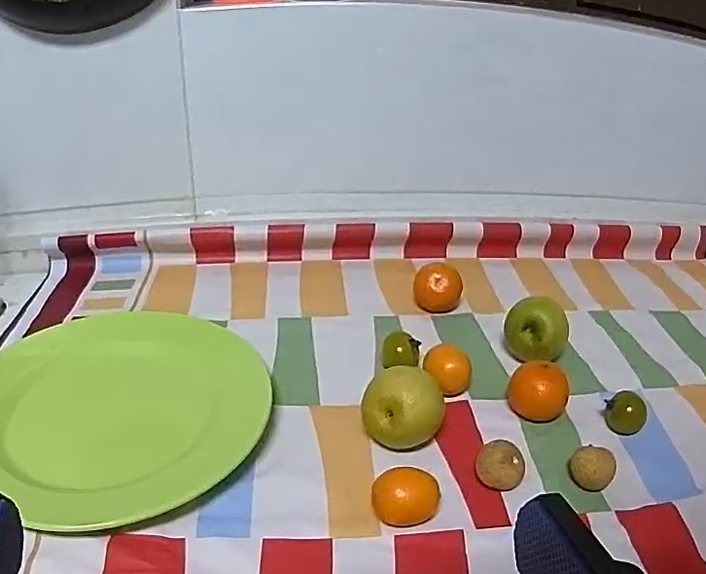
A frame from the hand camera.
### Length of the straight line joining point (241, 322) and point (45, 216)? Report lengths in meters. Reply in plain English.
The distance is about 0.259m.

### Camera-to-point (633, 59) range? Report lengths in meters. Reply in plain English.
The depth is 0.543m.

### For this image, determine the depth of point (45, 216). Report lengths in meters. Reply in plain English.
Point (45, 216) sits about 0.553m away.

